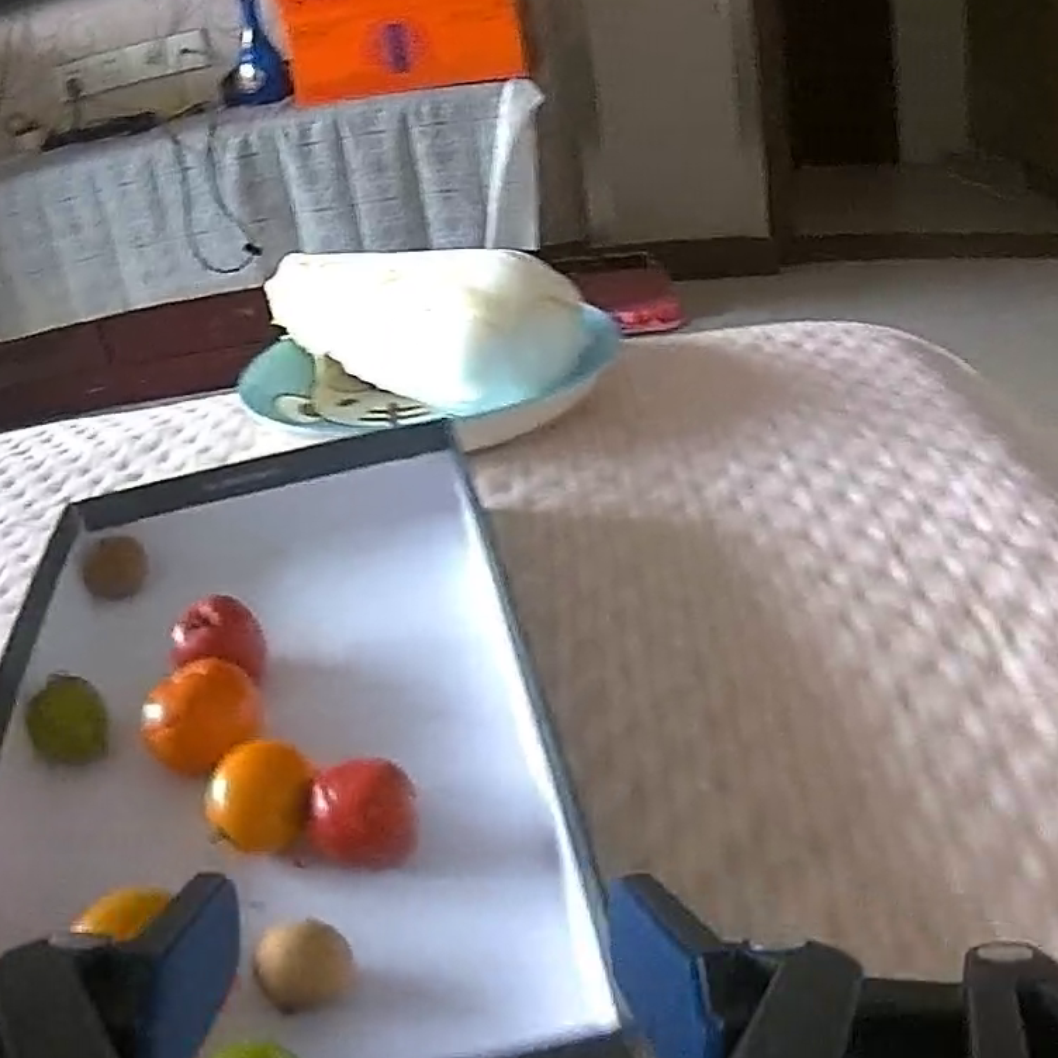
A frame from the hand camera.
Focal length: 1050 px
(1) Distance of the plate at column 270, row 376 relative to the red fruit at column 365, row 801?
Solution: 35.2 centimetres
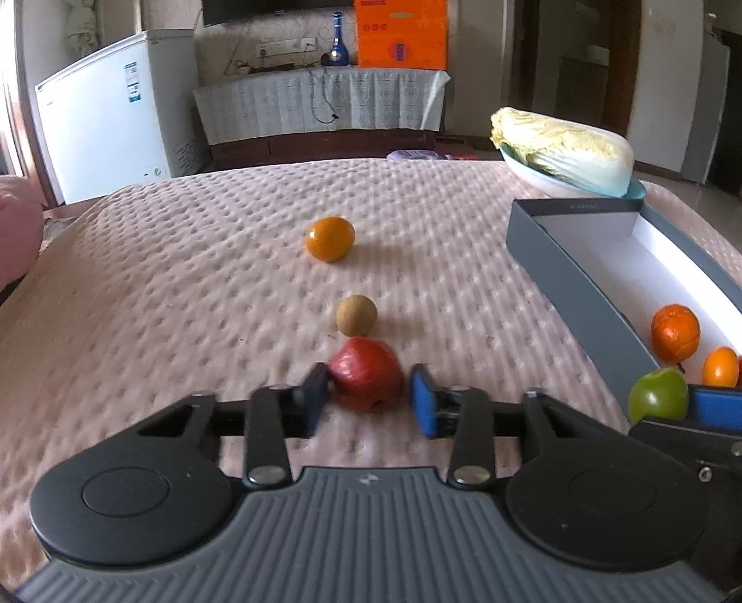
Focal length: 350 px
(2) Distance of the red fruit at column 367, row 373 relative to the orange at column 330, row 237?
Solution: 12.7 centimetres
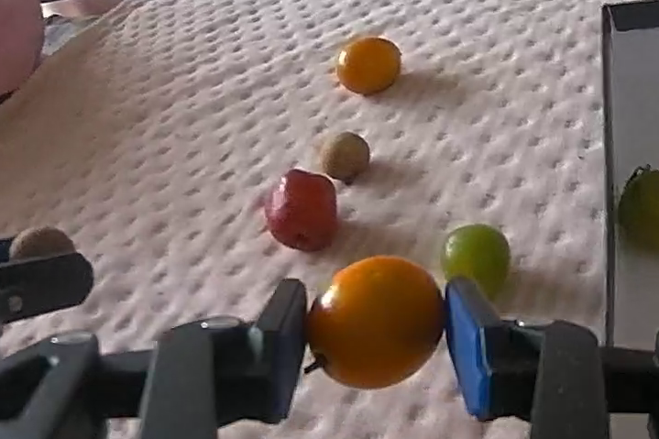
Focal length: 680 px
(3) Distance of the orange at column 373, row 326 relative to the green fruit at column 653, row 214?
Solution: 14.6 centimetres
